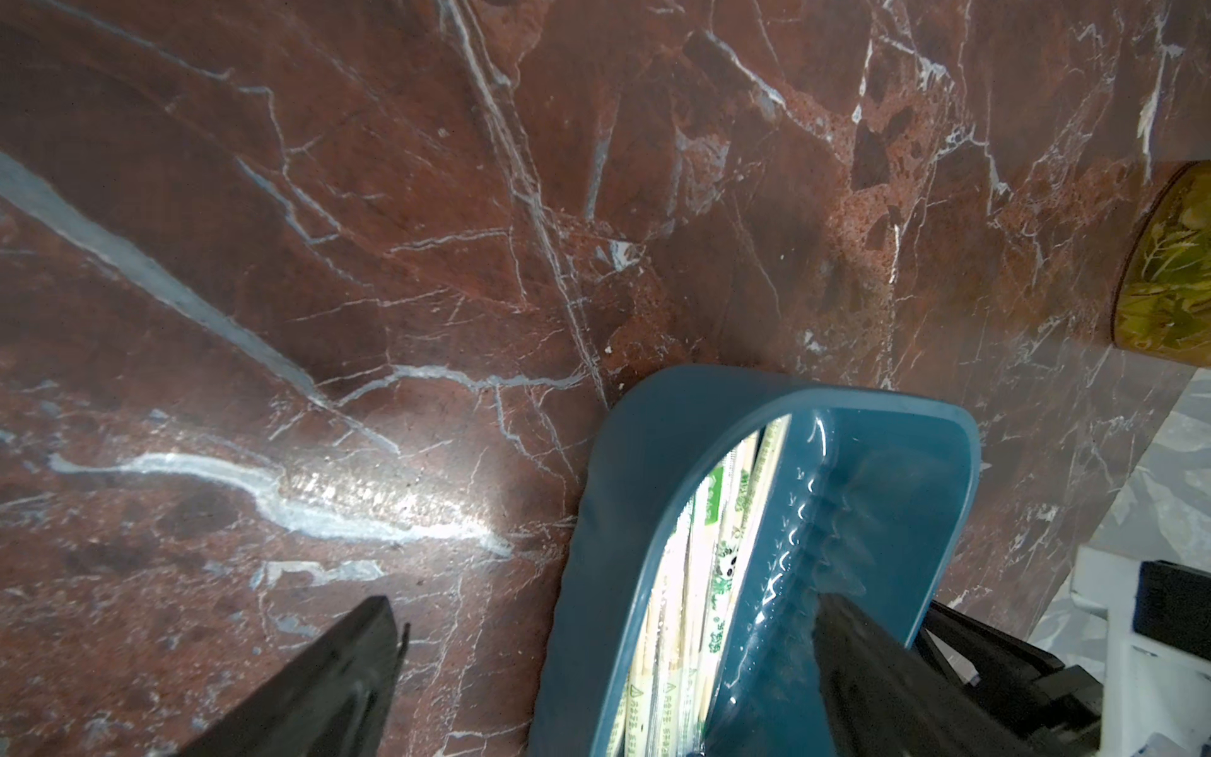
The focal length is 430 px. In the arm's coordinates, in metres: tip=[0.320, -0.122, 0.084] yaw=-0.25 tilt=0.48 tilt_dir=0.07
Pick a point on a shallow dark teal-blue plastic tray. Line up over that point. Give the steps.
Shallow dark teal-blue plastic tray: pixel (877, 477)
Going straight down, the gripper lands at: (514, 462)
Offset right in the image ≈ 0.168 m
Offset up in the image ≈ -0.033 m
Image right, in the arm's axes = (cos(yaw), sin(yaw)) = (cos(-0.25), sin(-0.25)) = (0.969, -0.247)
Image up, in the arm's axes = (-sin(yaw), cos(yaw)) = (0.247, 0.969)
Move = offset right × image right + offset up × image up = 0.168 × (0.969, -0.247) + (-0.033) × (0.247, 0.969) = (0.155, -0.073) m
Goal = tip + move = (0.320, -0.122) + (0.155, -0.073) = (0.475, -0.195) m
Distance to move = √(0.155² + (-0.073)²) = 0.171 m
Lined up before the move (within 0.02 m)? 0.171 ≥ 0.02, so no
